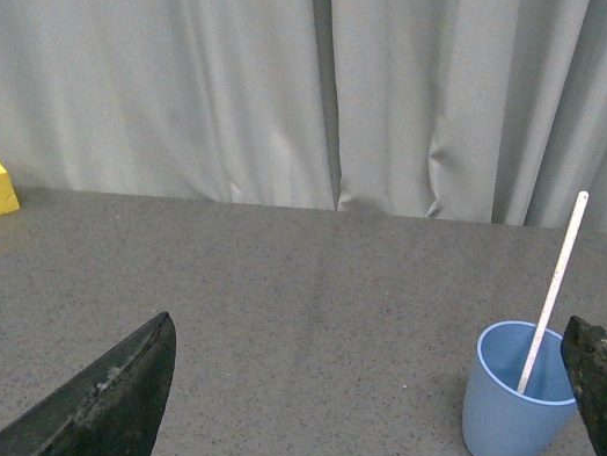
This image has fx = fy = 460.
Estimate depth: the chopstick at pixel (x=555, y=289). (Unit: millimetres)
303 mm
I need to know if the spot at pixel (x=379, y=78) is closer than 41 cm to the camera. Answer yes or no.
no
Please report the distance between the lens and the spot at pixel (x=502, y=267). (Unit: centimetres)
60.4 cm
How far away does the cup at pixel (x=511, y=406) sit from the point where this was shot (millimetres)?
301 mm
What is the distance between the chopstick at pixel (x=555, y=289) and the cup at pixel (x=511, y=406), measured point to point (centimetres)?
8.4 cm
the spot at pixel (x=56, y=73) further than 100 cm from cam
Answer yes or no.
no
